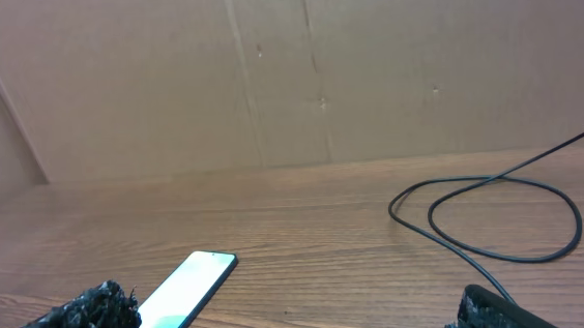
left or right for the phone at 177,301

left

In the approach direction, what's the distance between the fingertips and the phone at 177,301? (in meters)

0.209 meters

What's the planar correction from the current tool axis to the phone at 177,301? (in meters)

left: 0.135 meters, then down: 0.209 meters

